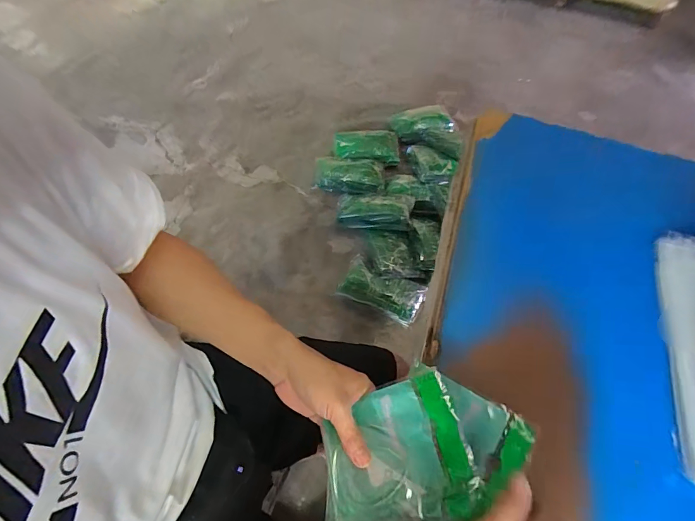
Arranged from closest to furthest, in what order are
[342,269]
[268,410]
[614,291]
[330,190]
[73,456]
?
[73,456], [614,291], [268,410], [342,269], [330,190]

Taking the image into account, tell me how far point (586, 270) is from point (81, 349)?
0.582 m

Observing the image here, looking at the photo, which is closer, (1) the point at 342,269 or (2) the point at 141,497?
(2) the point at 141,497

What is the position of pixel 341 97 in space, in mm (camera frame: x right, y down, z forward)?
(-26, -737, 1657)

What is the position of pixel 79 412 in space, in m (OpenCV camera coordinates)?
(-0.200, 0.113, 0.274)

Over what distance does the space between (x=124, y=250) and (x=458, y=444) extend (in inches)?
14.75

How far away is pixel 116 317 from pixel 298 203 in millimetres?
1135

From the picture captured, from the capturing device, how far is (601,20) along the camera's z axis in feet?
5.171

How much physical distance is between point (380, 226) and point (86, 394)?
105.7 cm

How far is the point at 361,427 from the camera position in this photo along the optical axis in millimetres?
376

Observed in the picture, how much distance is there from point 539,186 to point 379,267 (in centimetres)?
72.8

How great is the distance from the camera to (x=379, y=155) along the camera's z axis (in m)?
1.428

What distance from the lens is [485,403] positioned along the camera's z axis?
0.375m

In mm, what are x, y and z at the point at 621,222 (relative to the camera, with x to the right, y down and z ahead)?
(376, -53, 505)

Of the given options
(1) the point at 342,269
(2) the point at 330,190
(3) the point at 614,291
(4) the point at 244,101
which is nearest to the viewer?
(3) the point at 614,291

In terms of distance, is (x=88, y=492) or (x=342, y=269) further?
(x=342, y=269)

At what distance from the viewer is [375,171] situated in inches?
55.43

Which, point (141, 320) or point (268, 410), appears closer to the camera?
point (141, 320)

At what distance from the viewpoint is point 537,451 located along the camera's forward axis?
379 mm

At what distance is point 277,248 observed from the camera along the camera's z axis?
1.324m

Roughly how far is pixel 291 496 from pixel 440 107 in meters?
1.447

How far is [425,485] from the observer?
34.3 centimetres

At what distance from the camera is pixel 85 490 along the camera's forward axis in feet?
0.909
